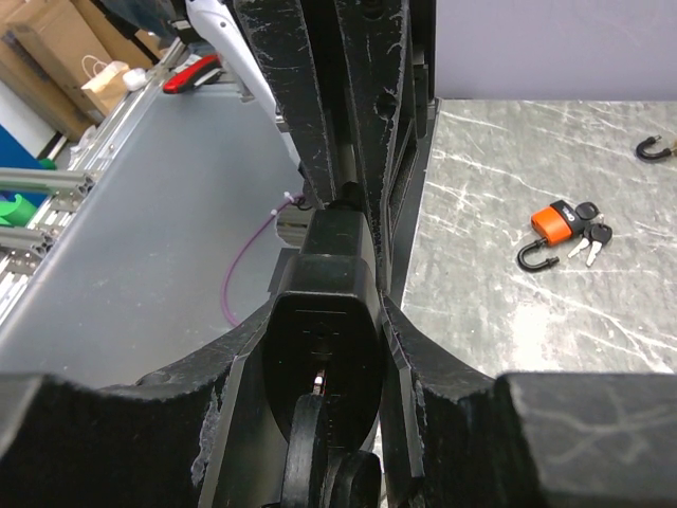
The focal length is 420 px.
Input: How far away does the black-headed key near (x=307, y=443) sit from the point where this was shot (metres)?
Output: 0.07 metres
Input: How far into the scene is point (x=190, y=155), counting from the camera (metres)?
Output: 0.69 metres
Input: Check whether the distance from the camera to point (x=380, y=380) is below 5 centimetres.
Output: nope
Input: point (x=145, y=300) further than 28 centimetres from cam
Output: yep
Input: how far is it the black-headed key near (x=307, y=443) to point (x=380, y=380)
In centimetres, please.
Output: 3 centimetres
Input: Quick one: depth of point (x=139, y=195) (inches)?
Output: 26 inches
